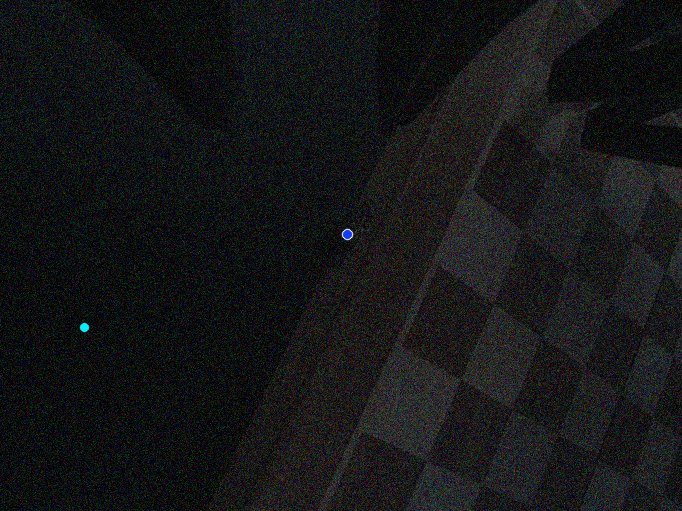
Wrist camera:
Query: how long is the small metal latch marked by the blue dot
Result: 0.025m.
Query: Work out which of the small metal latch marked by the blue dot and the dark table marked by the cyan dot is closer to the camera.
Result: The dark table.
